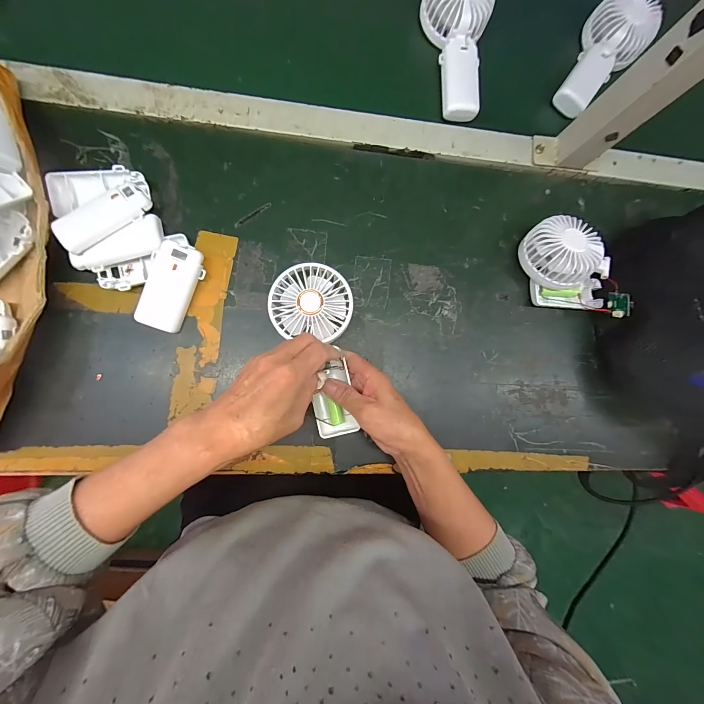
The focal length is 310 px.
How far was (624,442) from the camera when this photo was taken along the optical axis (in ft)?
1.329

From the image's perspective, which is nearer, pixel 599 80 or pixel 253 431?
pixel 253 431

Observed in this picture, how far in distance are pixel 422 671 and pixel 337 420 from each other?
19.8cm

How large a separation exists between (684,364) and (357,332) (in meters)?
0.390

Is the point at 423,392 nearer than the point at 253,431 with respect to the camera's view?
No

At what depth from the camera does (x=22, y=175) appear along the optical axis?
0.297 m

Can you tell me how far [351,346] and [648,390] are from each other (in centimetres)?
37.8

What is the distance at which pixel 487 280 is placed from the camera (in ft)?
1.321

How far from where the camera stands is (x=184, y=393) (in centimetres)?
34.0

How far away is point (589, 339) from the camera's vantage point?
41.2 centimetres

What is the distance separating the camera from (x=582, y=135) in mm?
374

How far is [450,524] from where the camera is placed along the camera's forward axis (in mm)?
310

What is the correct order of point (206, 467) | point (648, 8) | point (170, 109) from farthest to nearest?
point (648, 8)
point (170, 109)
point (206, 467)

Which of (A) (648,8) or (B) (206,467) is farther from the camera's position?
(A) (648,8)

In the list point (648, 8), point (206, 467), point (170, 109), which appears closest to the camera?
point (206, 467)

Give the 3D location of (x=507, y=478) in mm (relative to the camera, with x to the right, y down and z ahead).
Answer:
(562, 456, 1114)

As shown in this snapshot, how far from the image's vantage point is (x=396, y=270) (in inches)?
15.18

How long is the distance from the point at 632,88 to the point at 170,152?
50.0 centimetres

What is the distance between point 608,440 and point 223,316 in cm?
51.1

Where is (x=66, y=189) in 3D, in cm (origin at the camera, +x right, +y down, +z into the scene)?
(-30.5, -17.4, 33.0)

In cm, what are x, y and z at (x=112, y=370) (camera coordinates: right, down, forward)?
(-25.8, 2.0, 33.3)

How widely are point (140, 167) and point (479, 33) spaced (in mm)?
453

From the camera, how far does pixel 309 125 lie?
0.374 metres
